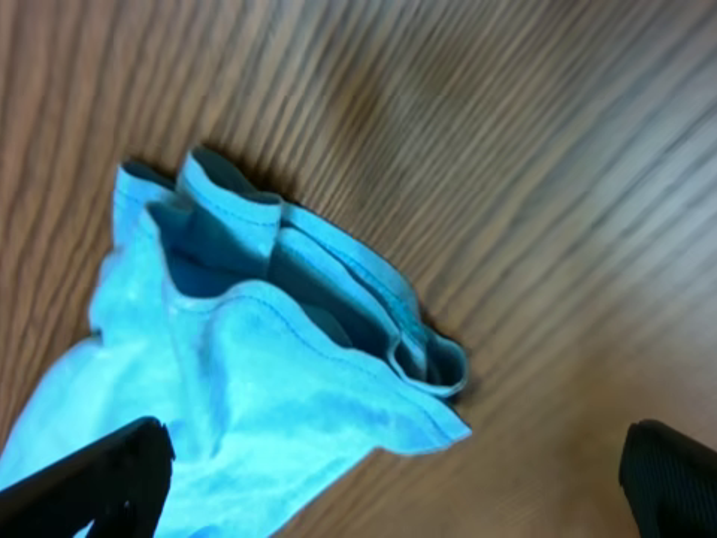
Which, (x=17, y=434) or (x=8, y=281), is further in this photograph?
(x=17, y=434)

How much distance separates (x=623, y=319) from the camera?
177mm

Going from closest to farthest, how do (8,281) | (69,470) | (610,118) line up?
(69,470)
(610,118)
(8,281)

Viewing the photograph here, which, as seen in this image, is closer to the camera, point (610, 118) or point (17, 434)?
point (610, 118)

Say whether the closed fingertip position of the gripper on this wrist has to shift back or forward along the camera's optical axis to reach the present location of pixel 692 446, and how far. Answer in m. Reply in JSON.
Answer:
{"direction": "back", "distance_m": 0.021}

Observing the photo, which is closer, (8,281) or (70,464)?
(70,464)

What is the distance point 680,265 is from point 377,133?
114 millimetres

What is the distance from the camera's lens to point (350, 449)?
0.799 feet

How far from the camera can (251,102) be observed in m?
0.157

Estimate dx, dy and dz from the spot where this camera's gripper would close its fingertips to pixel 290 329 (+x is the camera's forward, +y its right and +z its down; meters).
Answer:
(0.086, -0.032, -0.012)

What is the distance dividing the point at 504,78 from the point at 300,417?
0.168 metres

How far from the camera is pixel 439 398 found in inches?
7.65

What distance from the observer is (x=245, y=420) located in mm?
240

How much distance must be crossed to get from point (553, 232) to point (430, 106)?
2.38 inches

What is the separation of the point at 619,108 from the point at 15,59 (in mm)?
191

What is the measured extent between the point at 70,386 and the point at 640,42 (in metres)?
0.271

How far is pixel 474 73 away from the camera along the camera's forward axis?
0.138m

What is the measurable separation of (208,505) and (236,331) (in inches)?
7.21

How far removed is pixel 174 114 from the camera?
6.52 inches

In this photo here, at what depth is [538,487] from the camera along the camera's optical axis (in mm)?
252

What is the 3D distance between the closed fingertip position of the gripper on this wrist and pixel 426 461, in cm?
17.8

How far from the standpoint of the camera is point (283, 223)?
7.16 inches

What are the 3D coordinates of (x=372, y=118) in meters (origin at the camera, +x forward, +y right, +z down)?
(0.152, 0.005, -0.047)

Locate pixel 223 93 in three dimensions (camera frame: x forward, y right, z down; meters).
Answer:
(0.158, -0.043, -0.056)

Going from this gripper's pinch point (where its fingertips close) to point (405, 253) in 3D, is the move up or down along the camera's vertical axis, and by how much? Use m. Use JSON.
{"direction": "up", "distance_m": 0.040}

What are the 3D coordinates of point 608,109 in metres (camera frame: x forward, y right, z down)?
(0.135, 0.073, -0.046)

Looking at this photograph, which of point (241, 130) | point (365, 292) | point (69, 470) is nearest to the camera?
point (69, 470)
